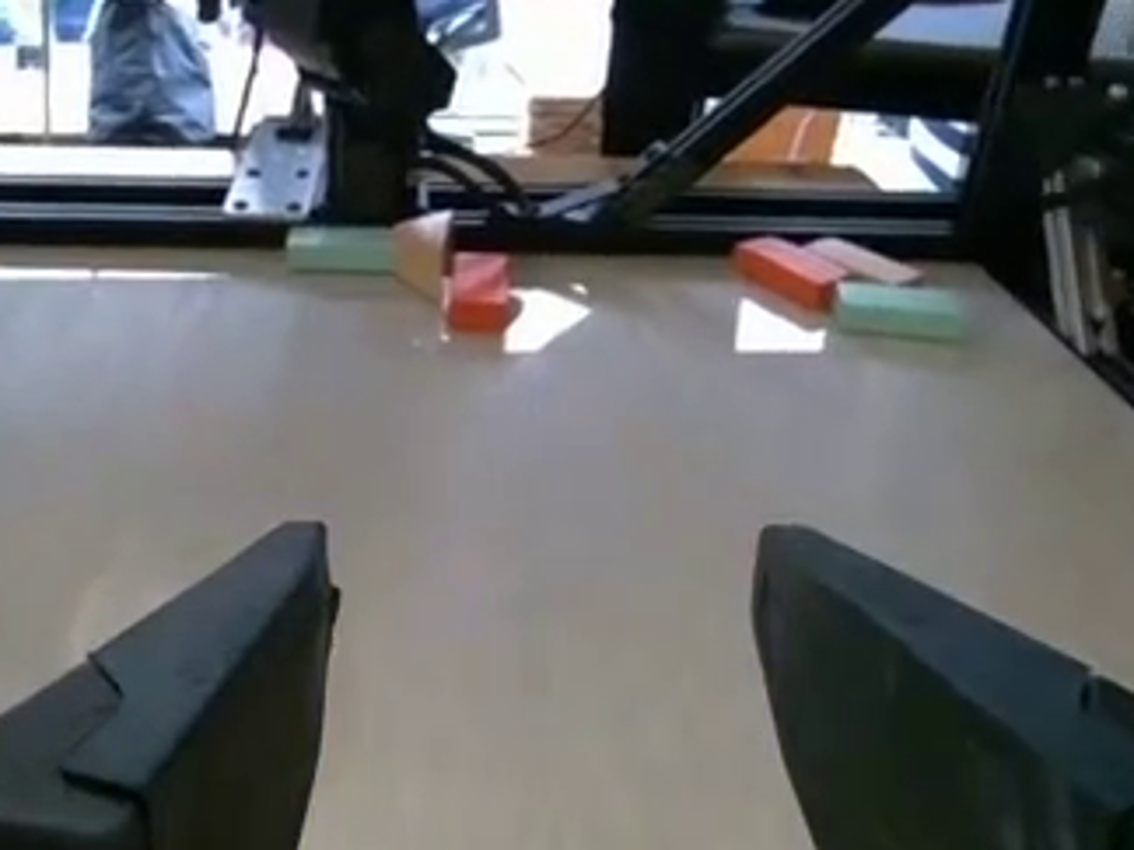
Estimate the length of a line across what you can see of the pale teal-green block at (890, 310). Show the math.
Real size ≈ 6.4 cm
Opposite edges: (838, 306), (967, 317)
Size in the image = √((967 − 838)² + (317 − 306)²) = 129 px
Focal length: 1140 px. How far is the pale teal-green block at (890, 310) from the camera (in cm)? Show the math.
Depth = focal length × real size ÷ size in the image = 1140 × 6.4 ÷ 129 = 56.6 cm
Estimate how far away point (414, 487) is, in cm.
45.2
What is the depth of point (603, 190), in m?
0.651
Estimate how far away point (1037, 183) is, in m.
0.609
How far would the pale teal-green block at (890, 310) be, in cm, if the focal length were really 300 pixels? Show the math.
Depth = focal length × real size ÷ size in the image = 300 × 6.4 ÷ 129 = 14.9 cm
